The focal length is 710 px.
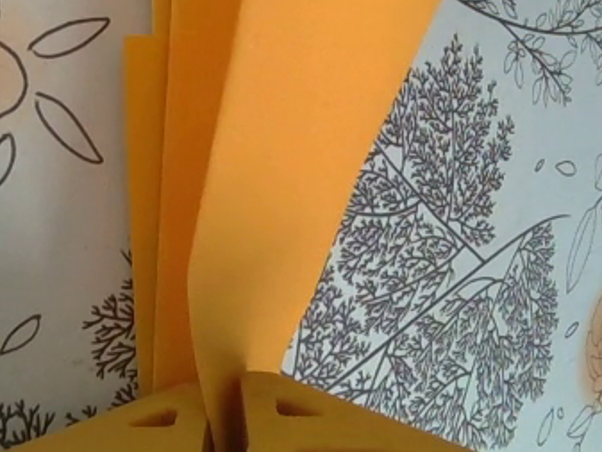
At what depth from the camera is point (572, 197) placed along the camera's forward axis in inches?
6.44

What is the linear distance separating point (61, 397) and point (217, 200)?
0.097ft

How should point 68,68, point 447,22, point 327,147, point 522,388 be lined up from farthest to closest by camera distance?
point 522,388 > point 447,22 > point 327,147 > point 68,68

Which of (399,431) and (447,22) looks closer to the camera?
(399,431)

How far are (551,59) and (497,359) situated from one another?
6.2cm

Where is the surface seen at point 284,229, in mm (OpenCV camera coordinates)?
(-2, 0, 95)

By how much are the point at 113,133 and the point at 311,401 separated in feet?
0.128

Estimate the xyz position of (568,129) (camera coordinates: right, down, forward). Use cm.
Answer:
(5.8, -2.1, 15.9)

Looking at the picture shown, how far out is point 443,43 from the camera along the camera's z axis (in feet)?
0.408

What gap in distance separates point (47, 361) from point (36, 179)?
0.021m

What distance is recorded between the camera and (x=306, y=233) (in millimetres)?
99

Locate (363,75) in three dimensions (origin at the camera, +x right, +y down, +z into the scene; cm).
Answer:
(0.9, -2.1, 9.8)

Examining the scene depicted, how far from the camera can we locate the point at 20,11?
0.072 meters

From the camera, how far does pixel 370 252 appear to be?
118mm

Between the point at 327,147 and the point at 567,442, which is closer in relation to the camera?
the point at 327,147

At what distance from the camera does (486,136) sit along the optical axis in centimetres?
13.7

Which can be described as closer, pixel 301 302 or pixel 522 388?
pixel 301 302

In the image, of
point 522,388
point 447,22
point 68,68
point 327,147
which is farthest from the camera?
point 522,388

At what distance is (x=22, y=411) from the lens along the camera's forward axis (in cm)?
7.9

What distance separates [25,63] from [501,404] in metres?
0.119

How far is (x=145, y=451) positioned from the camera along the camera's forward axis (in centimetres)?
7.3

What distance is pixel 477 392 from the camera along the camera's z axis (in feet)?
0.479

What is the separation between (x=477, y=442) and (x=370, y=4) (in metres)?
0.093
